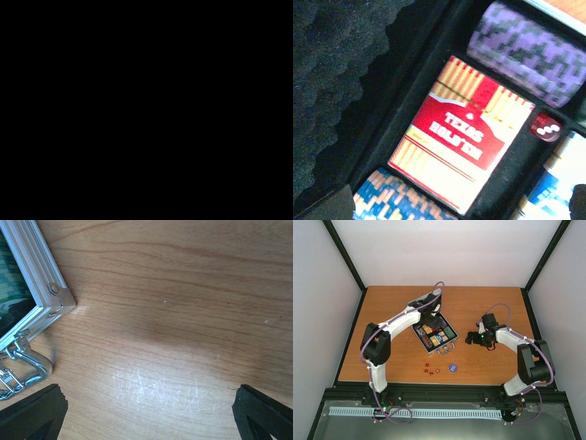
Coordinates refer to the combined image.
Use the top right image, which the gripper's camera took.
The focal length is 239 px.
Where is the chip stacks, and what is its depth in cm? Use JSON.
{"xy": [529, 50], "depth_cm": 14.0}
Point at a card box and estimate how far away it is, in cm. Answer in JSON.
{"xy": [462, 133], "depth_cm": 16.4}
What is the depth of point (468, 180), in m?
0.17
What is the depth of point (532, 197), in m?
0.16
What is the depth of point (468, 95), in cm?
16.3
